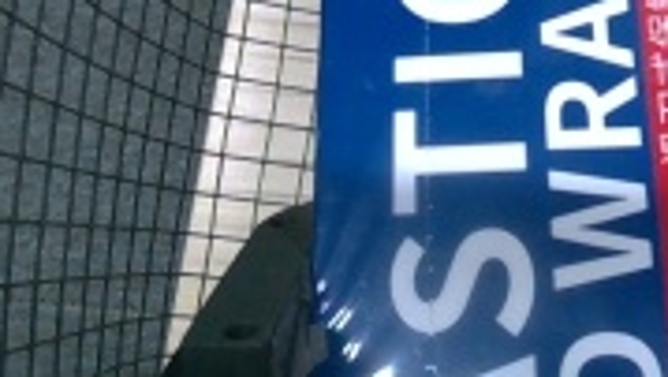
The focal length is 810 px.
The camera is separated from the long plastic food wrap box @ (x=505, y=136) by 3in.
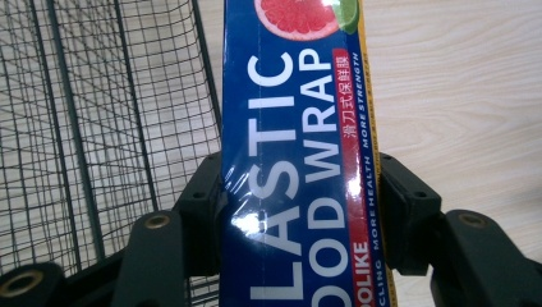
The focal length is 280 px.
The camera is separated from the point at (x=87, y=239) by 10in.
